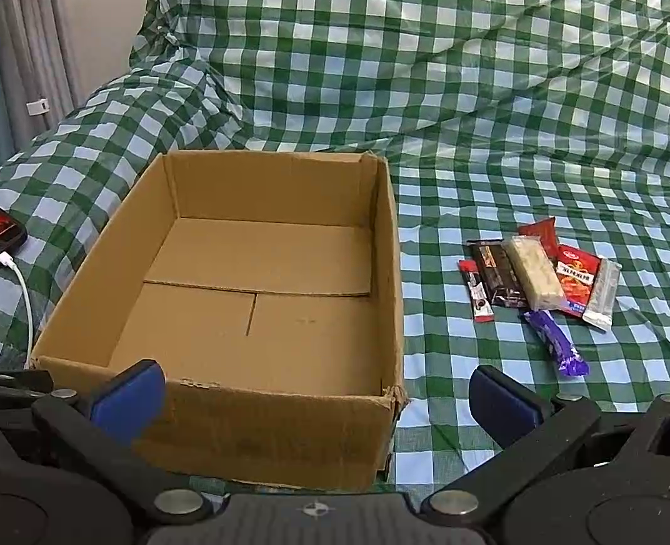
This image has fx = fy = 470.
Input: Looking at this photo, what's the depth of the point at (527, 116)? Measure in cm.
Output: 73.9 cm
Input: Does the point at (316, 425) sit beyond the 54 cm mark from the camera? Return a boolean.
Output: false
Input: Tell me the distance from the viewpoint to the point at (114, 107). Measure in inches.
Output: 22.4 in
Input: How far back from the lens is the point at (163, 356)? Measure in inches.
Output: 16.9 in
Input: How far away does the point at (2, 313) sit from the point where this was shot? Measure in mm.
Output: 328 mm
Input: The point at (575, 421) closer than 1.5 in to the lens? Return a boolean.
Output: false
